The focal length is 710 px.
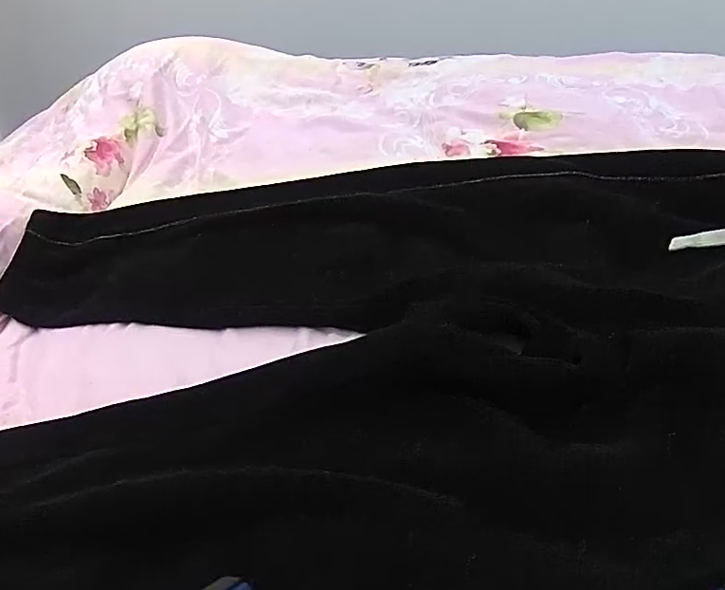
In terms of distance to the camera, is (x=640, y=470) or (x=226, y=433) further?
(x=226, y=433)

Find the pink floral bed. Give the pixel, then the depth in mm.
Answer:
(268,112), 1028 mm

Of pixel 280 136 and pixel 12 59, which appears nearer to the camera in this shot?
pixel 280 136

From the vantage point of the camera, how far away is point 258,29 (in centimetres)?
219.2

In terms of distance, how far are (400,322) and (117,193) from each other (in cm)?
58.9

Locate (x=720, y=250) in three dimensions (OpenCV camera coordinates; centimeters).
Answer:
(27.5, -4.2, 50.1)

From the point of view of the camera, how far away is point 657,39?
5.970 ft

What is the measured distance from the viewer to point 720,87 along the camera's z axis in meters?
0.803

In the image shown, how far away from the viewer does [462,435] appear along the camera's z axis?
0.417 m

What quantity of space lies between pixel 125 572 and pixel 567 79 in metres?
0.848

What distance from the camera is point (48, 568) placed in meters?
0.401

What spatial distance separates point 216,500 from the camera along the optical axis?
405 mm

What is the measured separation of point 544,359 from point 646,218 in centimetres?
20.9

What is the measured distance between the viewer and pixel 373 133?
895mm

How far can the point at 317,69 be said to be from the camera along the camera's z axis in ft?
3.611

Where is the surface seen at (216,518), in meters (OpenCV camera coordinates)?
(-0.090, 0.129, 0.401)

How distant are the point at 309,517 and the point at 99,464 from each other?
0.563 ft

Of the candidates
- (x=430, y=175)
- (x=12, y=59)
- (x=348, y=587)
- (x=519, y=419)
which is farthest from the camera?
(x=12, y=59)
